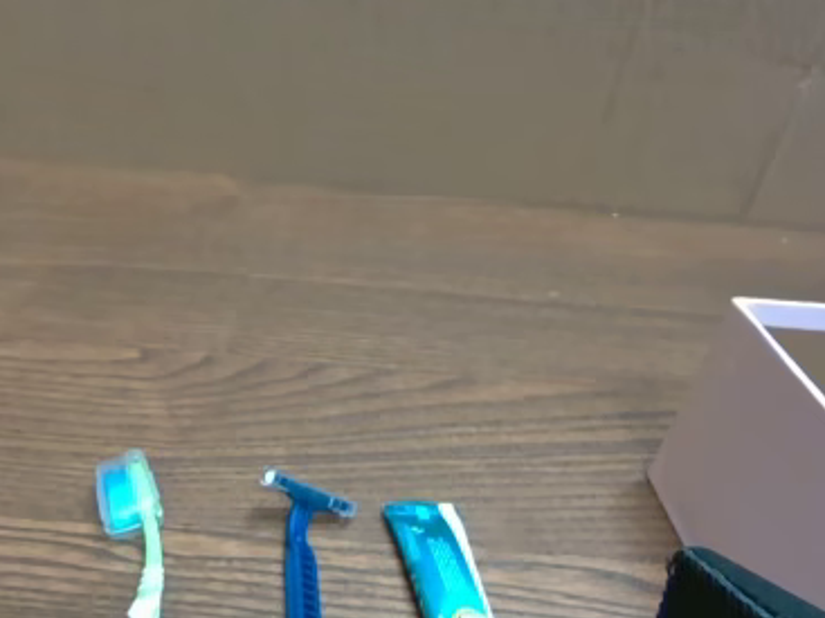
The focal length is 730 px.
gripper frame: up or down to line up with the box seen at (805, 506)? down
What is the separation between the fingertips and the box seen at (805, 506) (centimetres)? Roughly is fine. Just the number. 23
